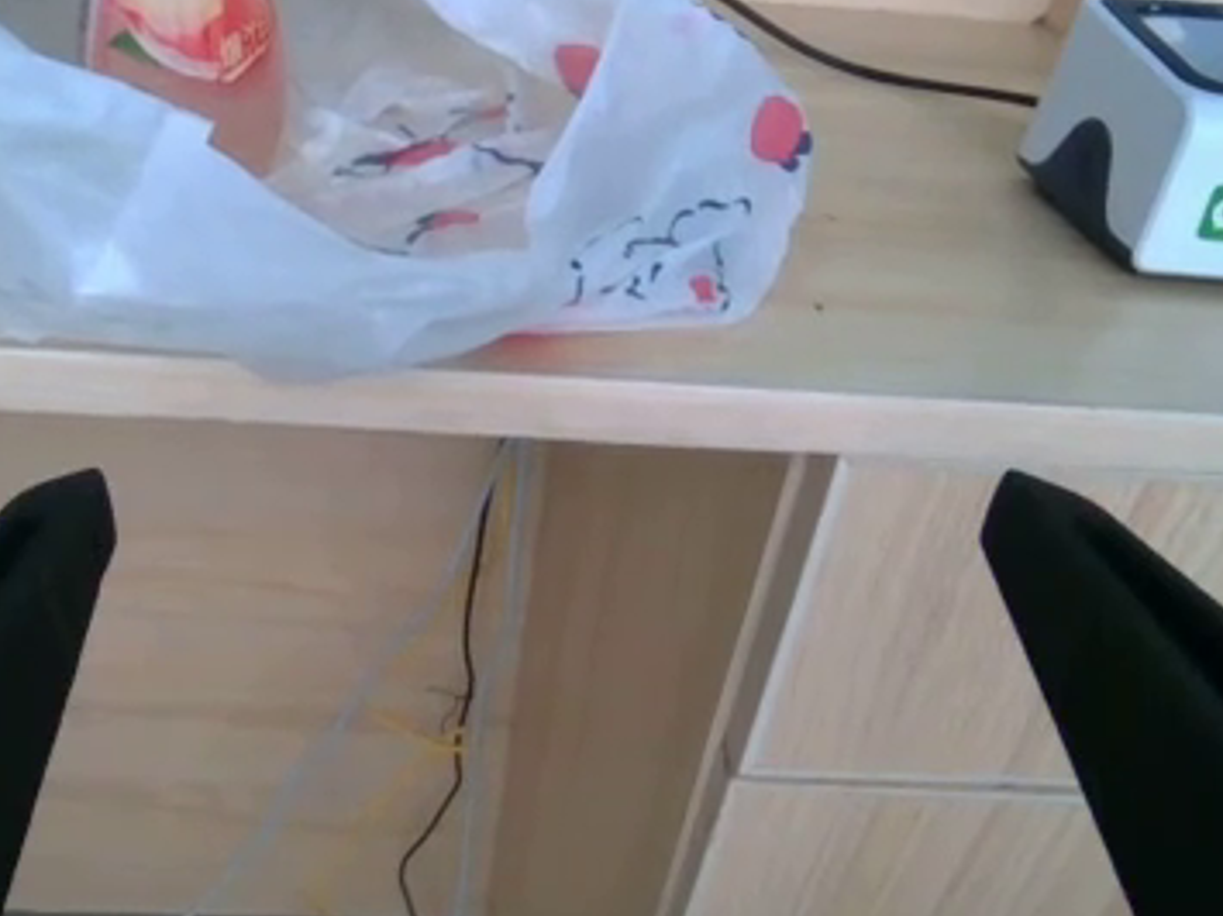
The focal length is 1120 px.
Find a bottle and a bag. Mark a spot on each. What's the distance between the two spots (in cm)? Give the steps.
Bottle: pixel (180, 36), depth ≈ 35.0 cm
Bag: pixel (532, 218), depth ≈ 32.5 cm
Difference across the image ≈ 12.7 cm
Depth difference = 35.0 - 32.5 = 2.5 cm
Total distance = sqrt(difference across the image^2 + depth difference^2) = sqrt(12.7^2 + 2.5^2) = 12.9 cm
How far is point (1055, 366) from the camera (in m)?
0.318
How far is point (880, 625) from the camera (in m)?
0.355
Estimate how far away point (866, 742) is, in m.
0.392
